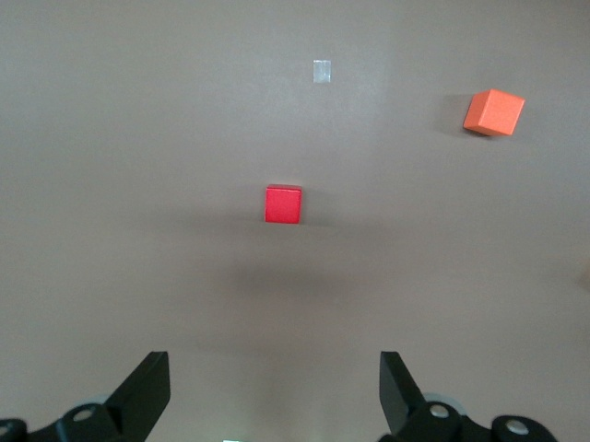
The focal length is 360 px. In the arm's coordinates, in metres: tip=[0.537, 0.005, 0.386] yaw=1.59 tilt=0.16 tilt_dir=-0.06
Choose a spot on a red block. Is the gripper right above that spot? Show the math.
Red block: pixel (283, 198)
Spot straight below the gripper: (293, 209)
Gap right in the image ≈ -0.014 m
Gap up in the image ≈ 0.016 m
Image right, in the arm's axes = (cos(yaw), sin(yaw)) = (cos(1.59), sin(1.59)) = (-0.019, 1.000)
Image up, in the arm's axes = (-sin(yaw), cos(yaw)) = (-1.000, -0.019)
Move = gap right × image right + gap up × image up = -0.014 × (-0.019, 1.000) + 0.016 × (-1.000, -0.019) = (-0.016, -0.014) m
Goal = tip + move = (0.537, 0.005) + (-0.016, -0.014) = (0.521, -0.009) m
Distance to move = √((-0.016)² + (-0.014)²) = 0.021 m
Lined up (within 0.02 m)? 0.021 ≥ 0.02, so no
